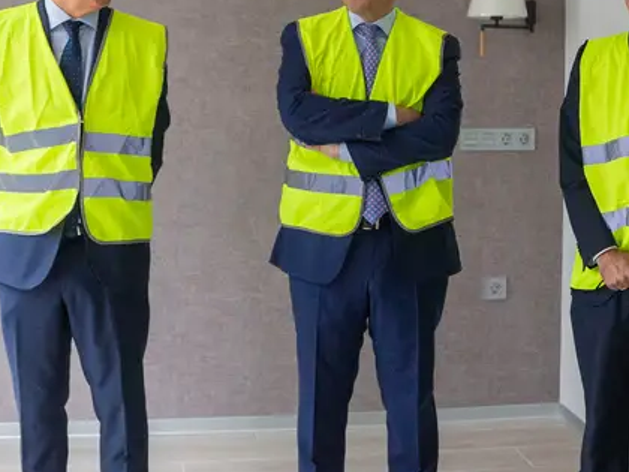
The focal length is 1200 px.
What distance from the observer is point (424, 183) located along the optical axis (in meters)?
3.12

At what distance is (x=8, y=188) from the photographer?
119 inches

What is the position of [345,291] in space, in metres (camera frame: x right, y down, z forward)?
(0.08, 0.14, 3.11)

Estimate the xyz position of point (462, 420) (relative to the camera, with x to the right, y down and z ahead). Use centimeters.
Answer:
(57, 71, 472)

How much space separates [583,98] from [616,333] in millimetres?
611

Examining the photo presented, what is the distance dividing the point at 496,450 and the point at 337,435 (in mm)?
1348

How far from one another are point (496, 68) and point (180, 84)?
1204 millimetres

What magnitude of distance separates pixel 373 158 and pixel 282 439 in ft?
5.86

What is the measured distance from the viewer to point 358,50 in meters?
3.13

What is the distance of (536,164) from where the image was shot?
4.63 m

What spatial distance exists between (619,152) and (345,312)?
811 mm

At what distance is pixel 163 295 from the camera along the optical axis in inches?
176

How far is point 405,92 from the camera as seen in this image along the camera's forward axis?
3104 mm

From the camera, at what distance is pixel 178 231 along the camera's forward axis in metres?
4.46

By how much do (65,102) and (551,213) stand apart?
2293 millimetres

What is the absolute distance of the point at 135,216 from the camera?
10.1ft

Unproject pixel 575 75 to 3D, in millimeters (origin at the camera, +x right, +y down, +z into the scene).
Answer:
(693, -425, 3156)

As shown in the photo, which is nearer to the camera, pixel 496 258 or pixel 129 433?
pixel 129 433

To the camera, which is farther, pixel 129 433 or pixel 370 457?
pixel 370 457

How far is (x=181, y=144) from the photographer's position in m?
4.42

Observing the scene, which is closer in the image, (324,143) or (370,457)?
(324,143)
